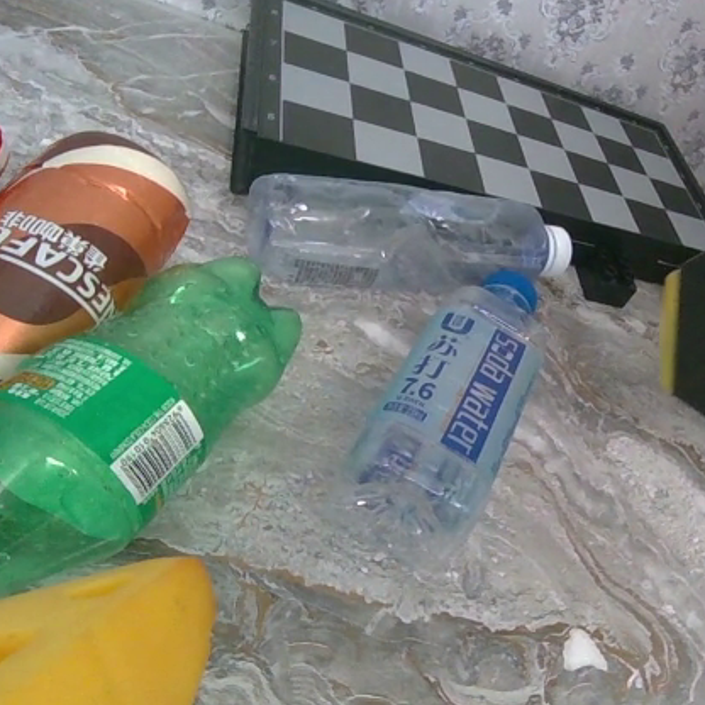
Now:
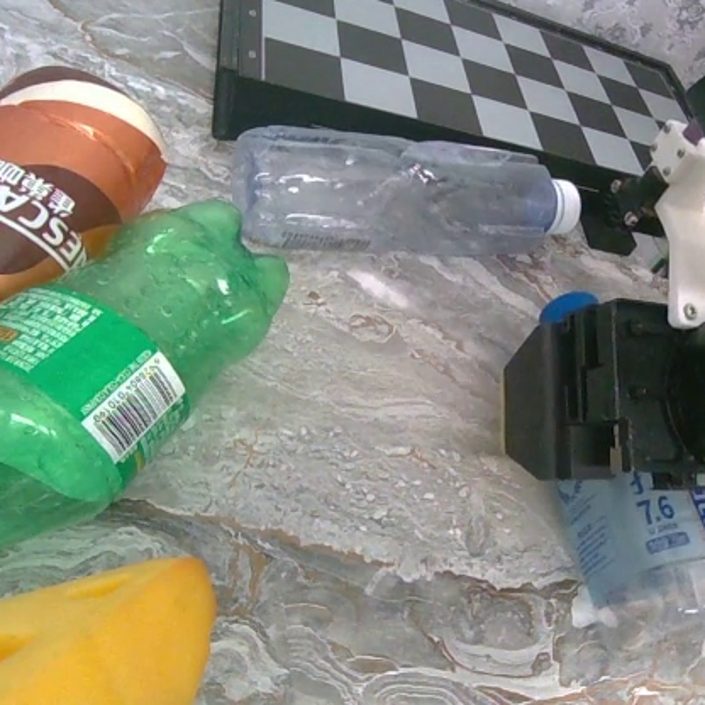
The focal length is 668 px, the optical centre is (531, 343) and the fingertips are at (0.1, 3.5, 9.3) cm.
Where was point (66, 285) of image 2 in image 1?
[99, 336]
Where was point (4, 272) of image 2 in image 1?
[40, 322]
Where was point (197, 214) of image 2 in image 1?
[219, 270]
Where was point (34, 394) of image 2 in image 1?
[68, 438]
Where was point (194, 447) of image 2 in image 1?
[206, 489]
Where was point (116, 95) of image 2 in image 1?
[147, 158]
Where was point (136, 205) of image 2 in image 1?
[160, 259]
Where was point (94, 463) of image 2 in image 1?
[118, 504]
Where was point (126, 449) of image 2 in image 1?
[148, 492]
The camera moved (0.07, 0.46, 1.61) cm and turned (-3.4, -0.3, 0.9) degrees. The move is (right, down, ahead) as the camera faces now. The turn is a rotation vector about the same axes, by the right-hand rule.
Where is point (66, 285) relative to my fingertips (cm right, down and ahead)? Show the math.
Match in image 1: (99, 336)
Lens distortion: small
Corrected for the turn = (99, 336) rotated by (3.4, 0.3, -0.9) degrees = (103, 303)
Shift in x = 103 - 66 = 37 px
Pixels from centre = 103 - 531 = -428 px
Depth = (focal length * move right - pixels from centre * move ahead) / shift = (668 * 0.07 - (-428) * 1.61) / 37 = (46.76 - (-689.08)) / 37 = 735.84 / 37 = 19.9 cm
Right of the camera ~ -14.1 cm
Down from the camera ~ -1.7 cm
Offset = (right, down, depth) - fingertips = (-14.1, -1.7, 19.9) - (0.1, 3.5, 9.3) = (-14.2, -5.2, 10.6) cm
Between the fingers? no
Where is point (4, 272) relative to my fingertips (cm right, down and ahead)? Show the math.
Match in image 1: (40, 322)
Lens distortion: small
Corrected for the turn = (40, 322) rotated by (3.4, 0.3, -0.9) degrees = (43, 290)
Shift in x = 43 - 4 = 39 px
Pixels from centre = 43 - 531 = -488 px
Depth = (focal length * move right - pixels from centre * move ahead) / shift = (668 * 0.07 - (-488) * 1.61) / 39 = (46.76 - (-785.68)) / 39 = 832.44 / 39 = 21.3 cm
Right of the camera ~ -17.1 cm
Down from the camera ~ -2.3 cm
Offset = (right, down, depth) - fingertips = (-17.1, -2.3, 21.3) - (0.1, 3.5, 9.3) = (-17.2, -5.8, 12.0) cm
Between the fingers? no
